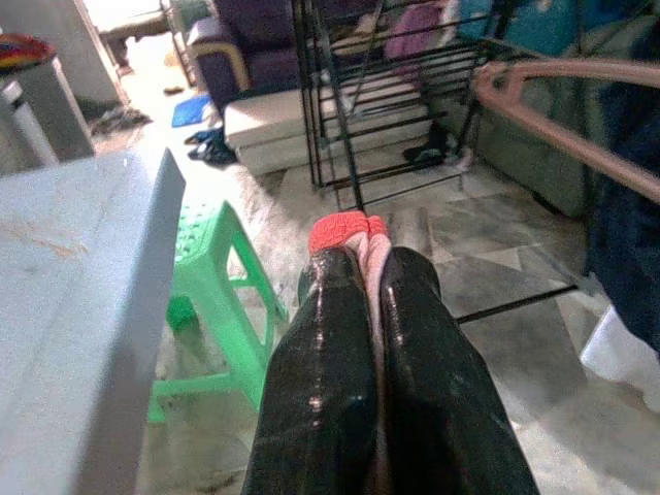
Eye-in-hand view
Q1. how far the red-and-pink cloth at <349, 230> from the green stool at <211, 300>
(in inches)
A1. roughly 25.9 inches

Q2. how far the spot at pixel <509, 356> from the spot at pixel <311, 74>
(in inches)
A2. roughly 32.8 inches

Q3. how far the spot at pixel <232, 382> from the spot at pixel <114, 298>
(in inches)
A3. roughly 26.0 inches

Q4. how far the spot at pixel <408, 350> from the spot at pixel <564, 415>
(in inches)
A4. roughly 35.6 inches

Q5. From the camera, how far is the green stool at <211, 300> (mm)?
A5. Its depth is about 710 millimetres.

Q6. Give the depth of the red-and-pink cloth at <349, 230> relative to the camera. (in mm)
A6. Approximately 96 millimetres.

